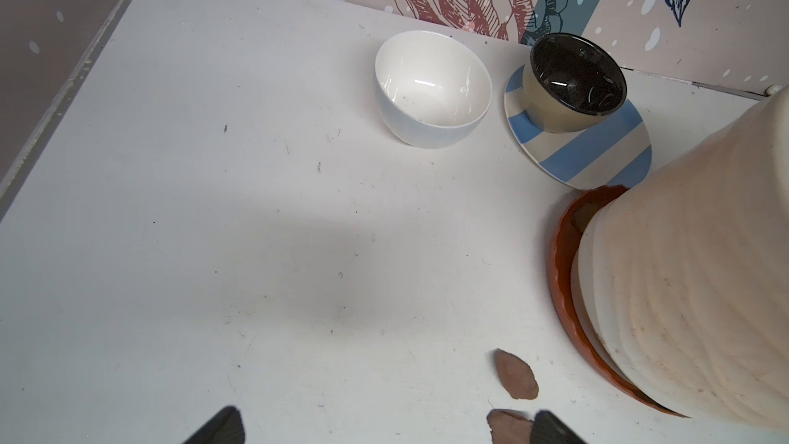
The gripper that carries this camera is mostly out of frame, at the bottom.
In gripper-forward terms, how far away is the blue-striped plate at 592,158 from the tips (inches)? ~12.5 in.
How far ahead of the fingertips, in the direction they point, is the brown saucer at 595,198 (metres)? ~0.259 m.
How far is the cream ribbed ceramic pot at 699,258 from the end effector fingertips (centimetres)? ~21.4 cm.
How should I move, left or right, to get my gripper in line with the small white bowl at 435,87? Right.
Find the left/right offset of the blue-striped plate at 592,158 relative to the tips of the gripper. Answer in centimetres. Right 25.1 cm.
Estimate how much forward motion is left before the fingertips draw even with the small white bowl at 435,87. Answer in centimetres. ~31.4 cm.
